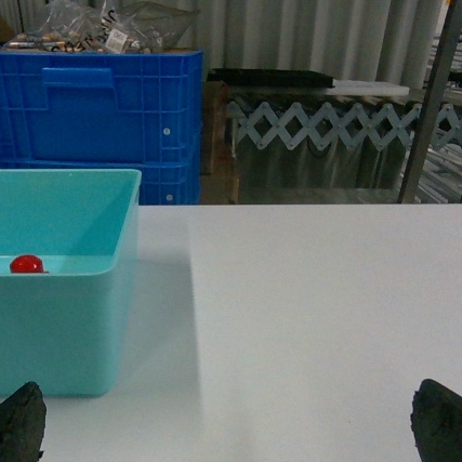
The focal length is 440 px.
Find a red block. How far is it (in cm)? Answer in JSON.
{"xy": [26, 264], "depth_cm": 35.8}
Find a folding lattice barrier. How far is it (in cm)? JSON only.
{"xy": [328, 126], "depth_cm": 158.6}
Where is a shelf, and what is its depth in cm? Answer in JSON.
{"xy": [436, 97], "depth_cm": 127.2}
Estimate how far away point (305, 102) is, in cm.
154.7
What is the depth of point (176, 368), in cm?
33.7
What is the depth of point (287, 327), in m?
0.387
